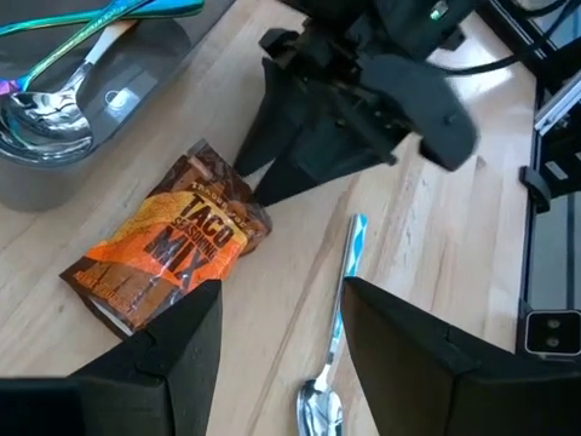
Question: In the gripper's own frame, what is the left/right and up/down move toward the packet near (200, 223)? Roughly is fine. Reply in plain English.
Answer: The gripper should go 3 centimeters left and 2 centimeters down.

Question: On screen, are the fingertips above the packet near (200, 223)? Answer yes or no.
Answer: No.

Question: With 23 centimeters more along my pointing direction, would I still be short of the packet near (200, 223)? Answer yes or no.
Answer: no

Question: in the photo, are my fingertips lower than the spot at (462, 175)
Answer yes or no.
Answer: Yes.

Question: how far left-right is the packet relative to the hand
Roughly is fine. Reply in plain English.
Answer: Best guess: 3 centimeters left.

